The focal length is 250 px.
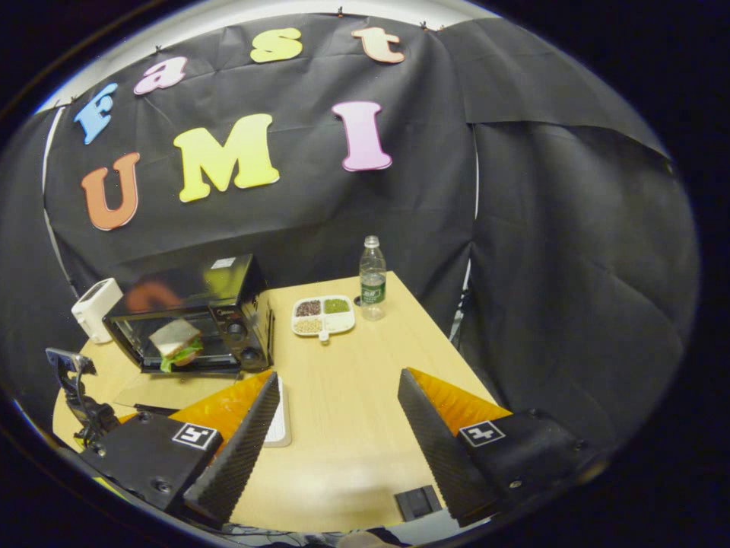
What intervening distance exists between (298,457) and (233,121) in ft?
3.218

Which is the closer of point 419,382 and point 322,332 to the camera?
point 419,382

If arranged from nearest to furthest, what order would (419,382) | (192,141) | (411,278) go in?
(419,382), (192,141), (411,278)

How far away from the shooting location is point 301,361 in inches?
18.36

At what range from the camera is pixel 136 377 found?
34.7cm

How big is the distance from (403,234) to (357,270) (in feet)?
0.700

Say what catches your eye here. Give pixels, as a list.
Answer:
- water bottle (372, 278)

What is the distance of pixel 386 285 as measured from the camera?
73.4 cm

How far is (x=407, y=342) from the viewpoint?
0.506m

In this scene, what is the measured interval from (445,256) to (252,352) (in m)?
0.754

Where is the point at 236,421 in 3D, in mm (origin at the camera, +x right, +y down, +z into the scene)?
(-52, 71, 75)

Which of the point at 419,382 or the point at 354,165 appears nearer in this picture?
the point at 419,382

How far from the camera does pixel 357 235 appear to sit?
79.8cm

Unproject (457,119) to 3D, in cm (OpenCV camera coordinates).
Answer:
(36.2, -62.9, 67.4)

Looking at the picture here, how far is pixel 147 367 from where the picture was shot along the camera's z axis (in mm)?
341

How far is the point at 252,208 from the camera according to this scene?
690mm

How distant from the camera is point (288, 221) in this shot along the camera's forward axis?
733mm

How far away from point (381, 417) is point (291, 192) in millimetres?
707
